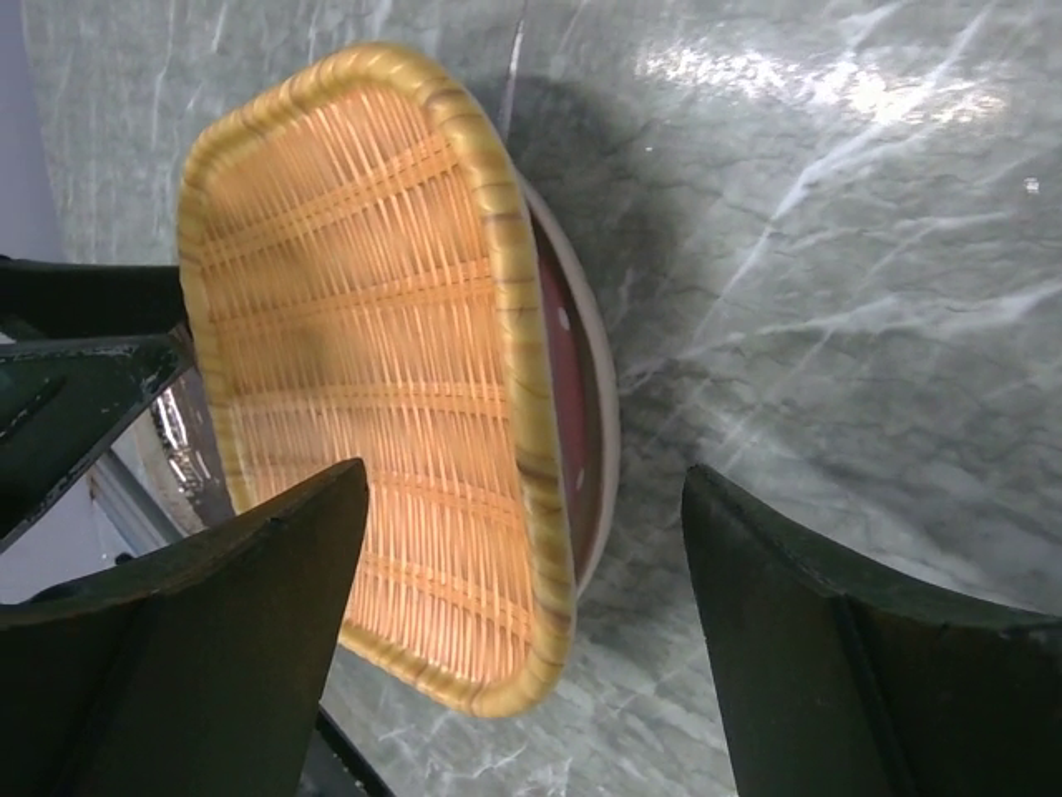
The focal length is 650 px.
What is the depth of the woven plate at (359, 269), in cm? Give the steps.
Physical span ≈ 19.4 cm
Opposite edges: (317, 65), (449, 704)
Span in pixels = √((449 − 317)² + (704 − 65)²) = 652 px
Depth = focal length × physical span / span in pixels = 650 × 19.4 / 652 = 19.3 cm
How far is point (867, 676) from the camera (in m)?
0.06
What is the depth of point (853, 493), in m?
0.15
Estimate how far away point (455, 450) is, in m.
0.20
